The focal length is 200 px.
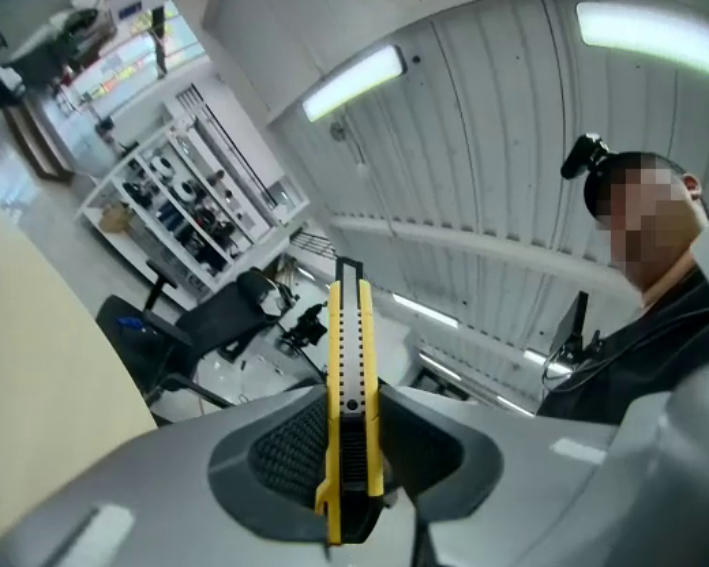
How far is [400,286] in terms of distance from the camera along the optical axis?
162.89 inches

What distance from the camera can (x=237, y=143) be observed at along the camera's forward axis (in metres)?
6.04

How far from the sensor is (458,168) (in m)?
1.57

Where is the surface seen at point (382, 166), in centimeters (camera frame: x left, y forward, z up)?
(-31.9, 214.2, 132.6)

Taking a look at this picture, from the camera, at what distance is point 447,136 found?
55.48 inches

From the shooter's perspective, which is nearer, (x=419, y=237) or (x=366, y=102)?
(x=366, y=102)

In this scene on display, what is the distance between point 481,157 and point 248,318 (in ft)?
6.61

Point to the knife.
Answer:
[348,359]

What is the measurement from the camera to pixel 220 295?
3.867ft

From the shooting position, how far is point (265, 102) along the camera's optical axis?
2337 mm

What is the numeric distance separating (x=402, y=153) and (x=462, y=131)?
2.186 ft

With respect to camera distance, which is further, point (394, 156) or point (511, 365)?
point (511, 365)

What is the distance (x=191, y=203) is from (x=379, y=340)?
484.6cm

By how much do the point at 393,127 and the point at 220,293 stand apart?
2.04m

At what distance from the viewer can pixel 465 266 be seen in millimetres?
2432

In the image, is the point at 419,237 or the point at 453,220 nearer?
the point at 453,220

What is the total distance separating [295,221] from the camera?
10.959ft

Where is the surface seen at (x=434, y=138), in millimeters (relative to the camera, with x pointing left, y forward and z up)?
(-691, 1497, 1255)
